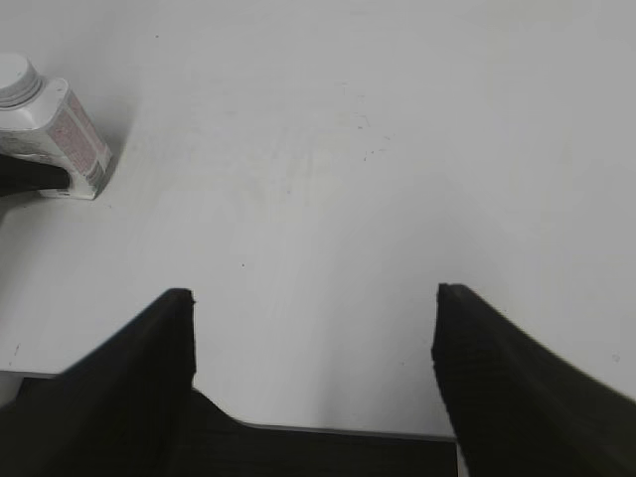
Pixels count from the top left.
Work out how far the gripper fingertips are from the bottle near (47, 128). Answer in cm. Just the number.
34.1
